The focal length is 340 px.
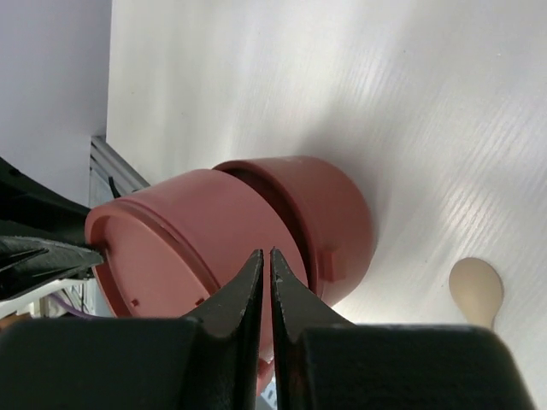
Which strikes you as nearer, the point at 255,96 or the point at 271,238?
the point at 271,238

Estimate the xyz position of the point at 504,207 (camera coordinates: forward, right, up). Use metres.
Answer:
(0.223, 0.156, 0.000)

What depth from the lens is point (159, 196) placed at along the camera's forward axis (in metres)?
0.184

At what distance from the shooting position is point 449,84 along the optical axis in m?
0.232

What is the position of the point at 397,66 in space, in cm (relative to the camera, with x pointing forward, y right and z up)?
(25.4, 9.5, 10.8)

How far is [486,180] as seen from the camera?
0.745 feet

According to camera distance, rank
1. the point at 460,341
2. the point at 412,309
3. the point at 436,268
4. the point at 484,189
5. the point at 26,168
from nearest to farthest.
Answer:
the point at 460,341 < the point at 484,189 < the point at 436,268 < the point at 412,309 < the point at 26,168

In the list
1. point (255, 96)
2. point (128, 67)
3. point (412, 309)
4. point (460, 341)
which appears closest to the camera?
point (460, 341)

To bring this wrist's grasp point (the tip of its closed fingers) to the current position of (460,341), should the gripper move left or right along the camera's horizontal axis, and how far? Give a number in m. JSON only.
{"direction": "right", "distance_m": 0.022}

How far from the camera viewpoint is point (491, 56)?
0.213m

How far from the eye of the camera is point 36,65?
0.567 meters

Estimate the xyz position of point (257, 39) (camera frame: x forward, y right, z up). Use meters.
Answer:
(0.344, -0.016, 0.174)

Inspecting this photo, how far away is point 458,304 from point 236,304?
22.7 cm

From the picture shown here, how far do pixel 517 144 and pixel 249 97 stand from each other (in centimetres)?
25.3

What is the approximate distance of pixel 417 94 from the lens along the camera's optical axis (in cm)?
24.8

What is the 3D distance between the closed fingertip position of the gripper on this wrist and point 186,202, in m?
0.059

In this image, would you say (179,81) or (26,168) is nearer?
(179,81)

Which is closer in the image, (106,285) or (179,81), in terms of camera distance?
(106,285)

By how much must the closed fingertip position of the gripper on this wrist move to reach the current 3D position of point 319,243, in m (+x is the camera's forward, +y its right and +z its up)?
(0.070, 0.034, -0.003)

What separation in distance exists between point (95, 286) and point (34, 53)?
0.544 meters

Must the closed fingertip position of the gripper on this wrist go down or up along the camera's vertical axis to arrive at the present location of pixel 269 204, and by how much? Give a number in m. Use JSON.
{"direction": "up", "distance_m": 0.022}

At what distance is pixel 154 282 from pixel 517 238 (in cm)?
23.9

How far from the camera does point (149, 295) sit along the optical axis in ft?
0.726

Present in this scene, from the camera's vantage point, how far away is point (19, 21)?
0.524 metres

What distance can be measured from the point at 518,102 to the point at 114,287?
30.1cm

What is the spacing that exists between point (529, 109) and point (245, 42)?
0.268 m

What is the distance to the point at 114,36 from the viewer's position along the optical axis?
0.554m
